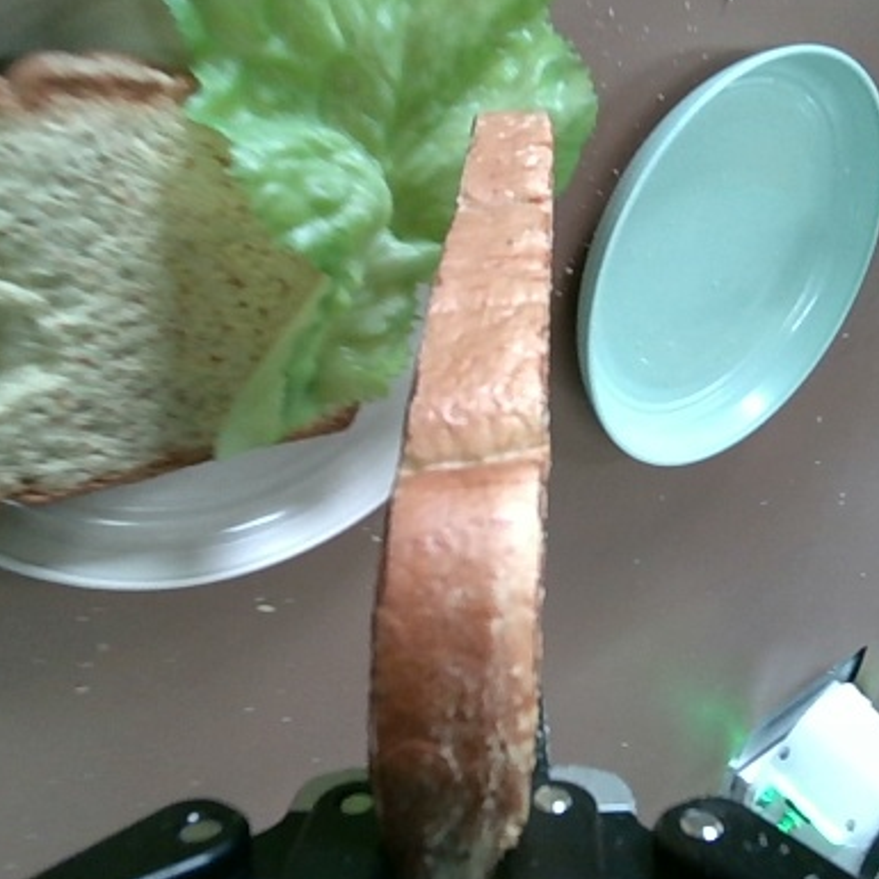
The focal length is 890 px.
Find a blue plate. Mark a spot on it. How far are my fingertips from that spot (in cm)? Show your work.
Where the fingertips would meet: pixel (474, 732), depth ≈ 16.4 cm
Blue plate: pixel (743, 218), depth ≈ 42.5 cm
Forward = object depth - fingertip depth = 42.5 - 16.4 = 26.1 cm
Right of the fingertips ≈ 11.3 cm
Down from the fingertips ≈ -14.9 cm
Total distance = √(forward² + right² + down²) = √(26.1² + 11.3² + (-14.9)²) = 32.1 cm
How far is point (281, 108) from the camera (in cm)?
22.8
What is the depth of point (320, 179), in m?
0.231
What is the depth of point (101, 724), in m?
0.322
